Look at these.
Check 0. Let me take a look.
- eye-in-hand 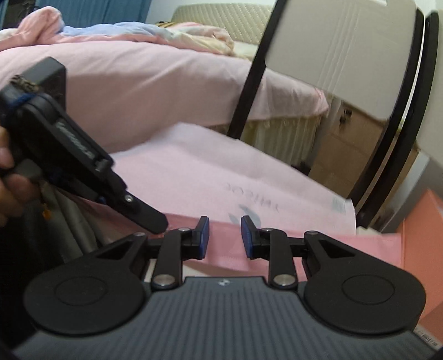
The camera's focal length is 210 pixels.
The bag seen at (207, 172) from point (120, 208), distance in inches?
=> The direct distance between the bag seen at (207, 172) and point (120, 208) works out to 7.6 inches.
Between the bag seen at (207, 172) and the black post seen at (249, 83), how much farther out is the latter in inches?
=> Relative to the bag seen at (207, 172), the black post seen at (249, 83) is further back by 4.3 inches.
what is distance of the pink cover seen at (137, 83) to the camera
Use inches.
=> In camera coordinates, the pink cover seen at (137, 83) has a depth of 11.5 inches.
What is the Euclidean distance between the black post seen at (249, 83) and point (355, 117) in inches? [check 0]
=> The Euclidean distance from the black post seen at (249, 83) to point (355, 117) measures 20.9 inches.
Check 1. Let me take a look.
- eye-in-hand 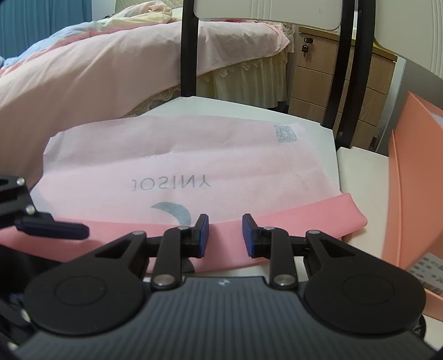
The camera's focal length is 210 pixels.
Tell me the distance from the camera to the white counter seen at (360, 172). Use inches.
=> Looking through the camera, the white counter seen at (360, 172) is about 9.8 inches away.
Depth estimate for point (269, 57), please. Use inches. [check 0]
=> Point (269, 57) has a depth from the camera of 15.8 inches.
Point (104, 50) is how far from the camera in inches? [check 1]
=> Point (104, 50) sits 11.2 inches from the camera.
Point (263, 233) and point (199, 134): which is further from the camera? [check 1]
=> Between point (263, 233) and point (199, 134), the greater distance from the camera belongs to point (199, 134).
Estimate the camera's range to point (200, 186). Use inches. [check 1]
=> The z-distance from the camera to point (200, 186) is 7.3 inches.
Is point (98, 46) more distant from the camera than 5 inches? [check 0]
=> yes
